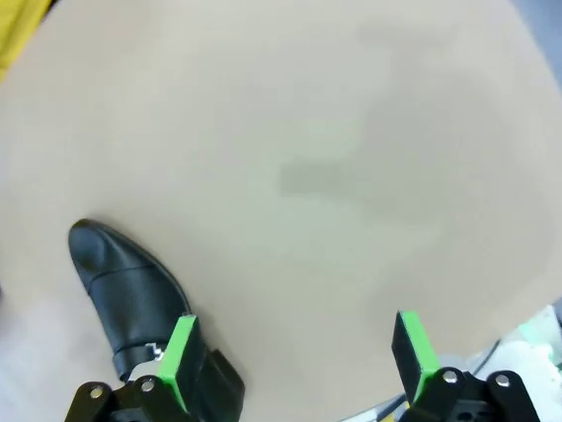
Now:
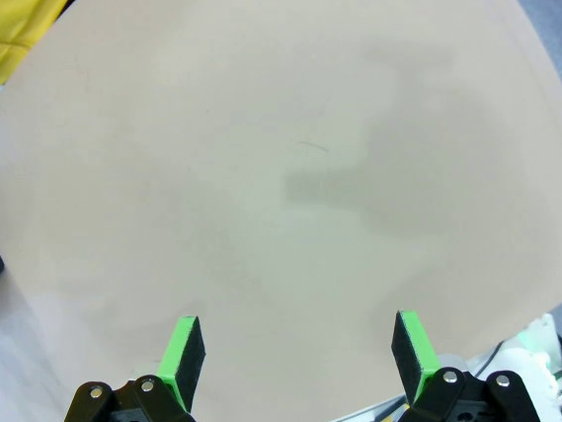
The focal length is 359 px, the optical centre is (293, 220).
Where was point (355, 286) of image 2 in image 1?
[340, 293]
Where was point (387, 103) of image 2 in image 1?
[361, 103]
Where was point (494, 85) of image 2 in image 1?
[475, 76]
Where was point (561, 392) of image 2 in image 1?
out of view
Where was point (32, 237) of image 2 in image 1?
[23, 259]
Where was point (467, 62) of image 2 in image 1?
[445, 54]
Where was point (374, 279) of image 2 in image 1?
[360, 285]
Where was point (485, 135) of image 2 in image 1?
[468, 130]
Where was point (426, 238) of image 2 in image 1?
[411, 241]
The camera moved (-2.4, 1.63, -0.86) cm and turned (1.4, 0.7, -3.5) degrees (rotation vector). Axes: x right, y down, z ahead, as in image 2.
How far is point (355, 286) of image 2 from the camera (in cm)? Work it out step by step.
Same point in image 1: (340, 293)
Lens distortion: small
With the camera's turn undone = (340, 293) rotated by (-1.4, -0.7, 3.5) degrees = (331, 305)
Parallax in x = 331 - 355 = -24 px
Pixels from centre = 331 - 293 = 38 px
Depth = (focal length · move right - pixels from centre · move ahead) / parallax = (359 · (-2.4) - 38 · (-0.86)) / (-24) = (-861.6 - (-32.68)) / (-24) = -828.92 / (-24) = 34.5 cm
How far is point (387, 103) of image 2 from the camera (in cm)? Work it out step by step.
Same point in image 1: (361, 103)
Lens distortion: too large to triangulate
Estimated depth ≈ 30.5 cm
